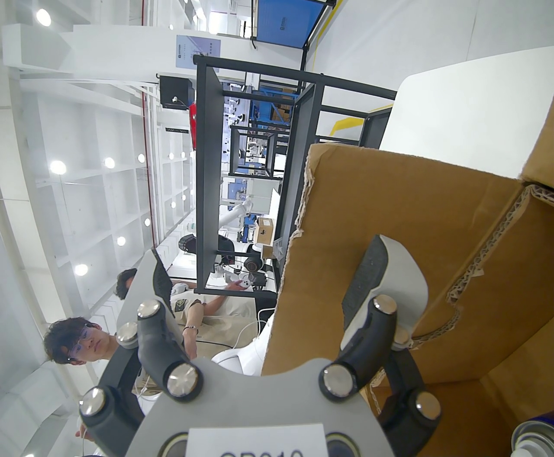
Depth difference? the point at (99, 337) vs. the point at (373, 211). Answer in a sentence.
Along the viewing axis, the point at (99, 337) lies beyond the point at (373, 211) by 78.8 cm.

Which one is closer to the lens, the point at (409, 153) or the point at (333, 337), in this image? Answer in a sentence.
Of the two, the point at (409, 153) and the point at (333, 337), the one nearest the camera is the point at (333, 337).

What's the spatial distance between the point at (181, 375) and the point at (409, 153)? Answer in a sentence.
The direct distance between the point at (181, 375) and the point at (409, 153) works out to 49.2 cm.

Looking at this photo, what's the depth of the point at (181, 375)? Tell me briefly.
The point at (181, 375) sits 6.2 cm from the camera.

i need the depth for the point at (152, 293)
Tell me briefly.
The point at (152, 293) is at a depth of 8.6 cm.

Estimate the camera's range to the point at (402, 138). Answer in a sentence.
The estimated depth of the point at (402, 138) from the camera is 42.0 cm.

